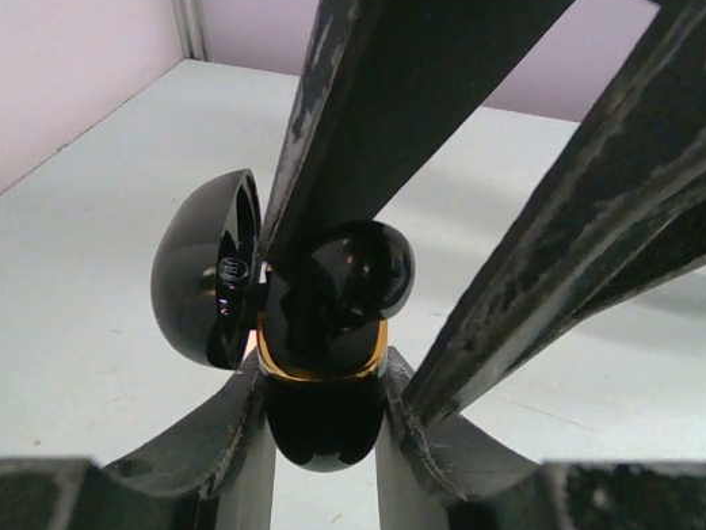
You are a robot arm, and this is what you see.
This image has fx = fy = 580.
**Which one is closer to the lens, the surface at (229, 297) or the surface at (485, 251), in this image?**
The surface at (229, 297).

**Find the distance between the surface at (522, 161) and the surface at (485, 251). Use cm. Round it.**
Roughly 16 centimeters.

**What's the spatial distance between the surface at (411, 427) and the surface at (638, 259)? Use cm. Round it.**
Roughly 4 centimeters.

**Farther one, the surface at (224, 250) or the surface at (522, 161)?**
The surface at (522, 161).

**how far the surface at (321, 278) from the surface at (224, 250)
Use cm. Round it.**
Roughly 2 centimeters.

